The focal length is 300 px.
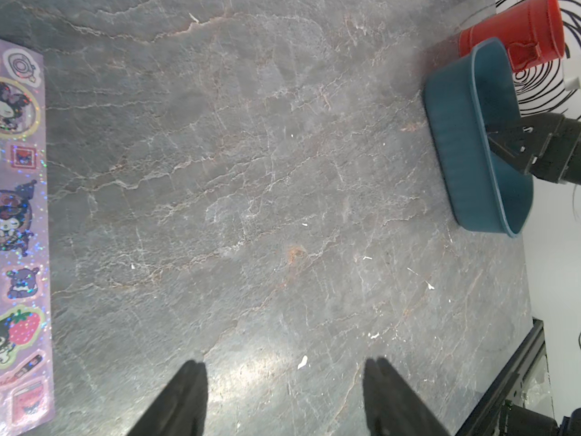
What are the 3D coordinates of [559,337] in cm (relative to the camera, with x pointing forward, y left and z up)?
(68.7, -58.3, -23.9)

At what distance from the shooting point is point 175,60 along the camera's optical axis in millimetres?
193

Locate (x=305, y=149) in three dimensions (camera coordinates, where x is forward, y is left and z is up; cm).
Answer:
(26.5, -1.3, 5.7)

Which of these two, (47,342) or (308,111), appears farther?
(308,111)

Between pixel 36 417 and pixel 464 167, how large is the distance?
1.484 ft

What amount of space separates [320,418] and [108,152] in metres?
0.251

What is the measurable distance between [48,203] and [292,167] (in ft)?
0.542

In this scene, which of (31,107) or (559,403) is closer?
(31,107)

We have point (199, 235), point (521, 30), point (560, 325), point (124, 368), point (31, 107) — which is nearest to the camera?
point (31, 107)

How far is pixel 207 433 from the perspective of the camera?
20.2 cm

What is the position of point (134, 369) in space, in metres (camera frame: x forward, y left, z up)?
(0.175, 0.088, -0.079)

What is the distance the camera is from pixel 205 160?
0.205 m

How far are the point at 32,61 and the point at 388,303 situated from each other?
341 mm

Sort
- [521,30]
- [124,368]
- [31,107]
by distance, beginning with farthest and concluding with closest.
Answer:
[521,30], [124,368], [31,107]

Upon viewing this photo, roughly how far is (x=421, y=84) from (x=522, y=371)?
0.540 metres

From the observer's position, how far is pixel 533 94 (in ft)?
2.143

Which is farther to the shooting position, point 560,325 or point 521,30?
point 560,325

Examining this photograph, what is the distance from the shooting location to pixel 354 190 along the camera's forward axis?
1.007 feet

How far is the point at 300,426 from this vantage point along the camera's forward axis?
0.251 metres

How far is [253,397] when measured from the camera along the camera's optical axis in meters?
0.225

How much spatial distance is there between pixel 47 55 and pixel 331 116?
21.5 cm

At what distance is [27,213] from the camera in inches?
5.69

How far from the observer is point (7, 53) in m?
0.139
